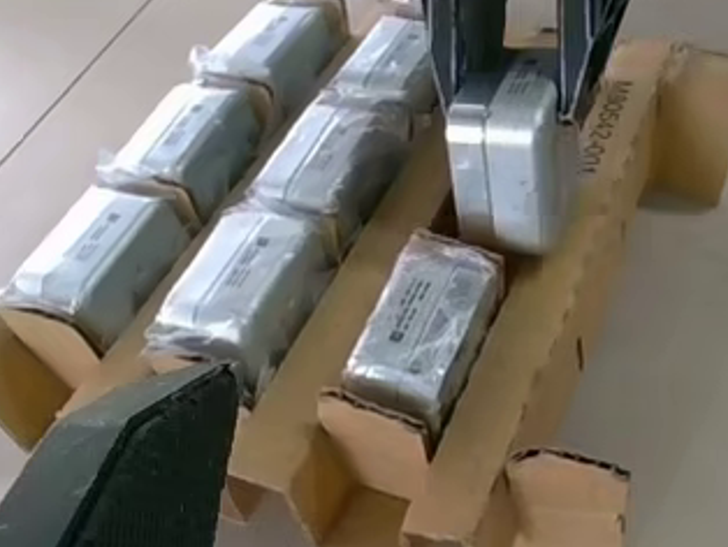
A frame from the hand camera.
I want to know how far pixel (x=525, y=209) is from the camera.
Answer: roughly 21.2 centimetres
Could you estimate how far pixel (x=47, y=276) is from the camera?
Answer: roughly 23.1 centimetres
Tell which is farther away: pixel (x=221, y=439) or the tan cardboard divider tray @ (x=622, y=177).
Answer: the tan cardboard divider tray @ (x=622, y=177)
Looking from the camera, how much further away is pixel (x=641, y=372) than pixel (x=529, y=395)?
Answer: roughly 3.7 centimetres
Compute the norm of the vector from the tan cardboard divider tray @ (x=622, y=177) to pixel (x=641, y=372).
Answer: roughly 5.2 centimetres
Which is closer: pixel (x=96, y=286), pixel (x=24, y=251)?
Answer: pixel (x=96, y=286)
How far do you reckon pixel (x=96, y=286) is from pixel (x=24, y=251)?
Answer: roughly 7.6 centimetres
